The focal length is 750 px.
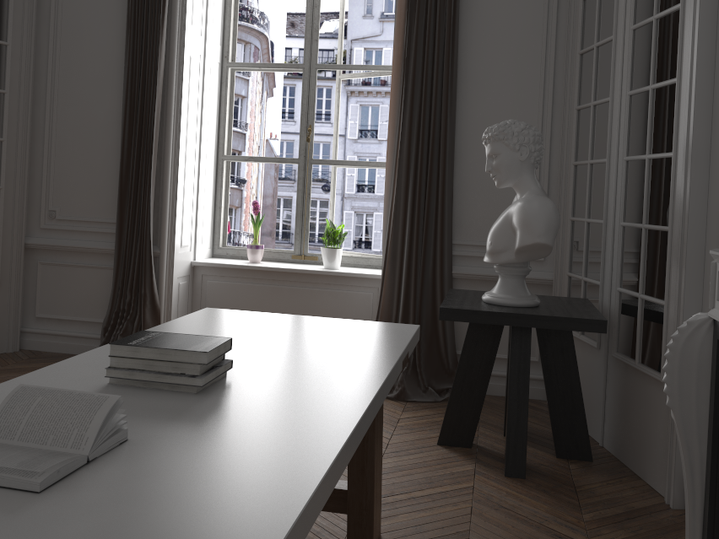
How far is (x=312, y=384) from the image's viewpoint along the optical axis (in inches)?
79.4

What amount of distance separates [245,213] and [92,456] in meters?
7.39

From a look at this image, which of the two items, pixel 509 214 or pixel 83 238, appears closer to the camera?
pixel 509 214

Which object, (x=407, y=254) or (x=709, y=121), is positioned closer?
(x=709, y=121)

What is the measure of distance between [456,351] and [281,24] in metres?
5.14

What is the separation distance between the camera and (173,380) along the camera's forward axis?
6.12ft

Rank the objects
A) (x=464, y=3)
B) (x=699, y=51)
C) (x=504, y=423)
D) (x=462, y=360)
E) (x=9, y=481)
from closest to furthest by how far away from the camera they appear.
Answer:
(x=9, y=481) → (x=699, y=51) → (x=462, y=360) → (x=504, y=423) → (x=464, y=3)

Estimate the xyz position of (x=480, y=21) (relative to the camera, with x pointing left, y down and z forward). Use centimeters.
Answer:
(-79, -161, 473)

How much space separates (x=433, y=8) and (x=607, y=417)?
2660 millimetres

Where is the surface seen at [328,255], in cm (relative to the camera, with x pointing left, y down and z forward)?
(23, -11, 548)

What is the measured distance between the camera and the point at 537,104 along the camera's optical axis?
472 cm

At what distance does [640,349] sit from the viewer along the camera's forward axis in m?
3.60

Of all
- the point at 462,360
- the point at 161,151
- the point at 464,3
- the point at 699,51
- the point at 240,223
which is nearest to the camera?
the point at 699,51

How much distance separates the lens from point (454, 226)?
489 centimetres

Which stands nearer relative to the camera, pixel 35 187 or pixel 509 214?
pixel 509 214

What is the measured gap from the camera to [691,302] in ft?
10.4

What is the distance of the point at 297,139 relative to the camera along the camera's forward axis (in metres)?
8.59

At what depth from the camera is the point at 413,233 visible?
4.83 m

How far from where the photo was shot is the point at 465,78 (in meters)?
4.79

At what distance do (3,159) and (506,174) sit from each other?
3.55 m

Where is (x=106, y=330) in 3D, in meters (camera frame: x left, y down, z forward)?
(1.76, 0.42, 5.26)

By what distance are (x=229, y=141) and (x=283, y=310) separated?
149cm

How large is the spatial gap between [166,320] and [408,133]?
2149 mm
